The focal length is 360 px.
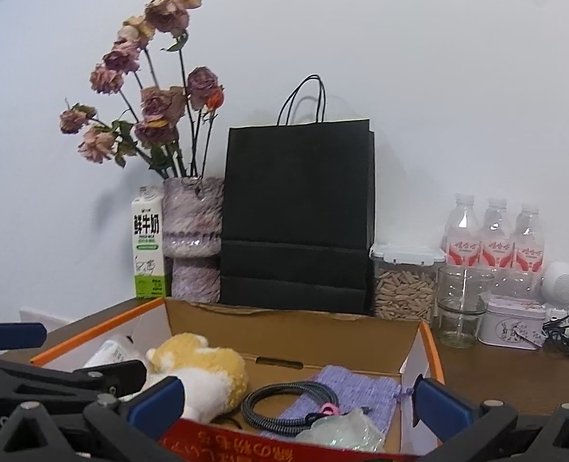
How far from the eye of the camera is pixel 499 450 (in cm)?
6.3

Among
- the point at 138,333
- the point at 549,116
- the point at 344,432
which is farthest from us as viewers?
the point at 549,116

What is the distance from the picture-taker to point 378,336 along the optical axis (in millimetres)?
377

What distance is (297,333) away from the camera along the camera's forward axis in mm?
404

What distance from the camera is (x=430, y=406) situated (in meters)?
0.11

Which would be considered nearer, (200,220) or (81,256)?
(200,220)

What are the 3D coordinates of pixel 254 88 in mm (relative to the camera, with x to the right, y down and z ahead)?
(-63, -301, 707)

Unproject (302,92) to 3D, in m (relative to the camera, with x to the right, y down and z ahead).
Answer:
(0.032, -0.278, 0.674)

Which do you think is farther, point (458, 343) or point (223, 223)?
point (223, 223)

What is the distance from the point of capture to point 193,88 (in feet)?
1.79

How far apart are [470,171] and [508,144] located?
0.311ft

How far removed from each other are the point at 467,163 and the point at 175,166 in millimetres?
533

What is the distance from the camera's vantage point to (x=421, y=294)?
52.0 centimetres

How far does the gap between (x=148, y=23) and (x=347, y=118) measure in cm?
39.3

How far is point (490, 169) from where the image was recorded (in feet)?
1.85

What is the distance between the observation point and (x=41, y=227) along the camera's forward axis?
3.246 feet

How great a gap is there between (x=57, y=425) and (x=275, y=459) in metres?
0.14

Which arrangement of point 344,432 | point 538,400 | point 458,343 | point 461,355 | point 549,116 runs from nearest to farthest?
point 344,432
point 538,400
point 461,355
point 458,343
point 549,116

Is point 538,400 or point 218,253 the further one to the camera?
point 218,253

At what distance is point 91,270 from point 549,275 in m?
1.09

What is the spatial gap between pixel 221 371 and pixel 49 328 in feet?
3.50

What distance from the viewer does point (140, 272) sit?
0.71 meters

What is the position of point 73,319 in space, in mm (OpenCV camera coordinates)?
(-674, 249, 965)
